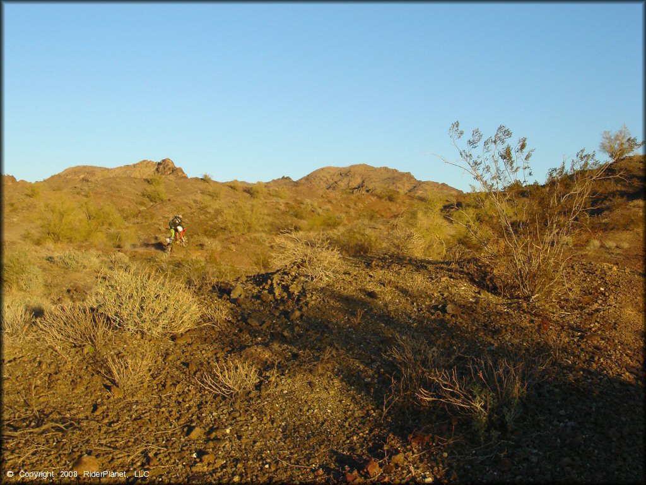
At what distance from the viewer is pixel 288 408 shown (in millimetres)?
4461

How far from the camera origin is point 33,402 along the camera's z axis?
4.40m

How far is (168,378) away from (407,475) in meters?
2.84

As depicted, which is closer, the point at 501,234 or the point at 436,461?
the point at 436,461

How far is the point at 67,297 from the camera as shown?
9203mm

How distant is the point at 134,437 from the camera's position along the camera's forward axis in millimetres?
3908

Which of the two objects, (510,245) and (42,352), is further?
(510,245)

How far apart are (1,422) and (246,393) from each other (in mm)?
2261

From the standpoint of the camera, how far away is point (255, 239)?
915 inches

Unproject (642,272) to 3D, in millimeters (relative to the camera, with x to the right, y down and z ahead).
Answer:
(5746, 539, 7875)

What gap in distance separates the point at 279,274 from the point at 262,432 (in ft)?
13.6

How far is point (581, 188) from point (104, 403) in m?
6.68

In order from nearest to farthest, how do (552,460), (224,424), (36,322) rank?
(552,460), (224,424), (36,322)

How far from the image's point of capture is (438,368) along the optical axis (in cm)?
486

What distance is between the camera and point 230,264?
1750cm

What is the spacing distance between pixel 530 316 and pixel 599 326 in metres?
0.80

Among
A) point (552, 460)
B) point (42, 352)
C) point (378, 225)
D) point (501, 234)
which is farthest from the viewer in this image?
point (378, 225)

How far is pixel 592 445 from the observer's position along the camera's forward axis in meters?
3.55

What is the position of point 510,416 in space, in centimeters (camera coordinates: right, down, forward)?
(167, 155, 390)

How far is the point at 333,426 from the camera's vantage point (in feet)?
13.8

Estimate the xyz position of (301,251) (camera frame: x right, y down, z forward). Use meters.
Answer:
(-0.41, 0.17, 8.33)

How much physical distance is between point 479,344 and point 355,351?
150 cm

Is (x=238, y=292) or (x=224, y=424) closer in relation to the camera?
(x=224, y=424)
